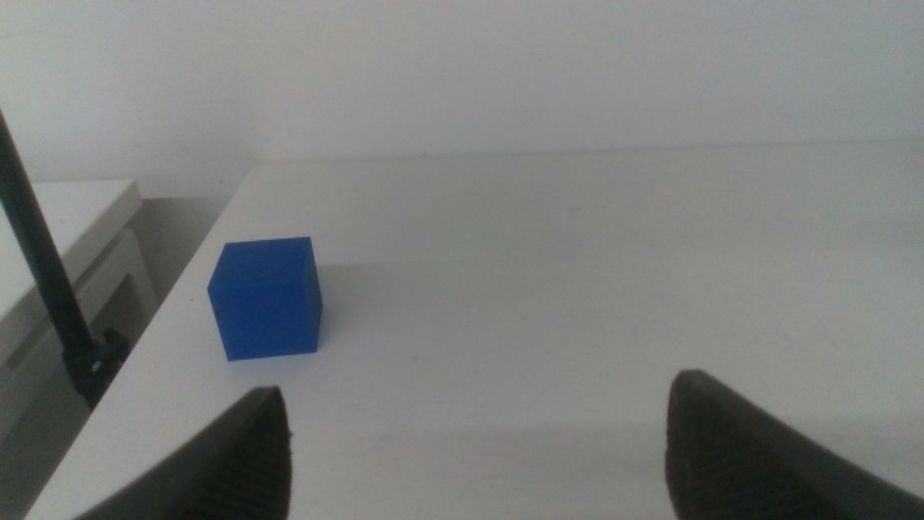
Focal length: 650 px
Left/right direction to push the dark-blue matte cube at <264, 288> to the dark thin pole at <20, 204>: left.
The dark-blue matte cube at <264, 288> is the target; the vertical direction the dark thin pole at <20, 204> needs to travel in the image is down.
